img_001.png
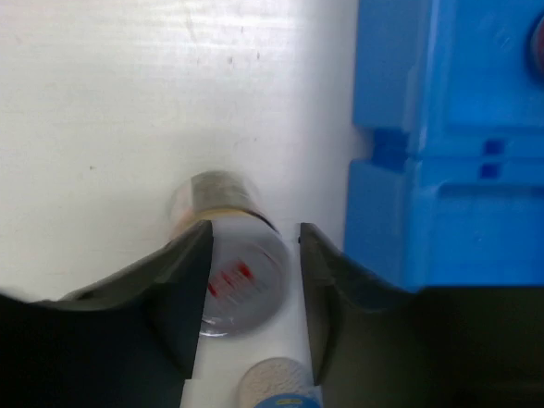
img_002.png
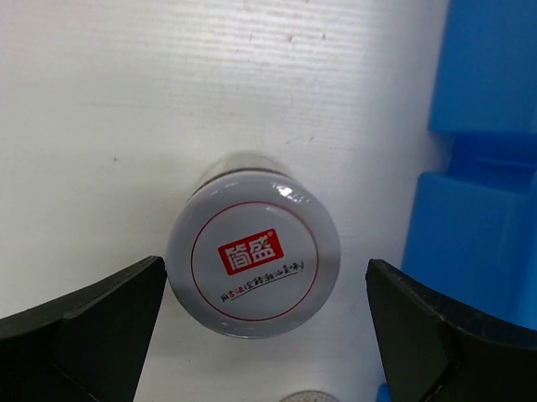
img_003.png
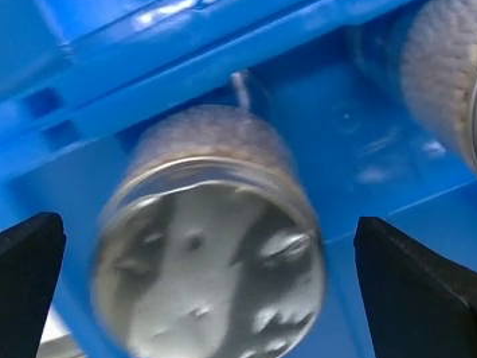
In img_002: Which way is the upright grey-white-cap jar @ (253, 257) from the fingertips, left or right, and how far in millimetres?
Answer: left by 3 mm
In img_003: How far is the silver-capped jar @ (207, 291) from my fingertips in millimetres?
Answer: roughly 28 mm
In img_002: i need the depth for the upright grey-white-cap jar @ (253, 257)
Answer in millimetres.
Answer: roughly 128 mm
